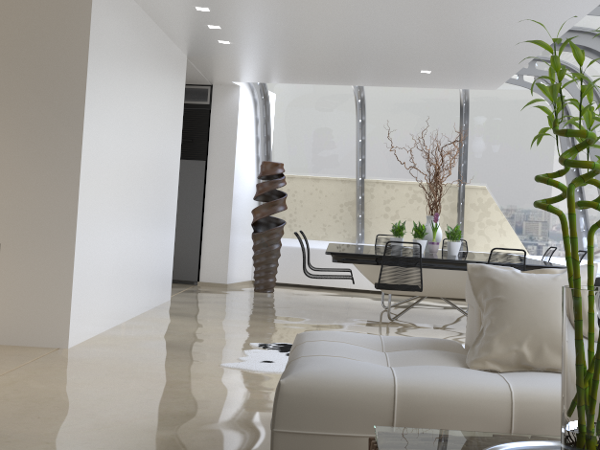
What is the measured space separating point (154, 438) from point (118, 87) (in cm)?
400

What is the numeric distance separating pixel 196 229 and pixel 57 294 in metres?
5.98

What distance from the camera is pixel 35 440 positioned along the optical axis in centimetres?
396

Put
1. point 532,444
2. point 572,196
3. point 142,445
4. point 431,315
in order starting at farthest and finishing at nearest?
1. point 431,315
2. point 142,445
3. point 532,444
4. point 572,196

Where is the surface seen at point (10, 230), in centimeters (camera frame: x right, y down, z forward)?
(-213, 4, 648)

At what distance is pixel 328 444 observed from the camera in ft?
10.7

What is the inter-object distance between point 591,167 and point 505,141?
33.8 feet

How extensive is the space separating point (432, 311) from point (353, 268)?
2367 millimetres

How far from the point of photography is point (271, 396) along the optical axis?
5.13m

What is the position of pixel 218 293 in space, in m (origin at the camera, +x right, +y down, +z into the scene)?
(-1.08, 0.91, 11.41)

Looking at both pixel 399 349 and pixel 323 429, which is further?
pixel 399 349

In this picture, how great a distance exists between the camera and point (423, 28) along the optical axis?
25.5 feet

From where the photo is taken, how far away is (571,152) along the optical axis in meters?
2.30

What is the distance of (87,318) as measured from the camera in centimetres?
691

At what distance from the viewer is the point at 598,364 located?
222cm

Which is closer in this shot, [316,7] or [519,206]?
[316,7]

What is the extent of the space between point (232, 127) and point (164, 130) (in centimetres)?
308

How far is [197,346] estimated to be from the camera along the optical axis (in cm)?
691

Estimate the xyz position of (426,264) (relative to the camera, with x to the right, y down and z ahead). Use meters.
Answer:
(1.26, 0.40, 8.41)

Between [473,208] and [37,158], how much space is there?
7.58m

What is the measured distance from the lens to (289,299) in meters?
11.2

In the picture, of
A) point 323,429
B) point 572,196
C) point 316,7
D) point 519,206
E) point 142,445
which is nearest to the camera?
point 572,196

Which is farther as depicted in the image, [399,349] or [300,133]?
[300,133]
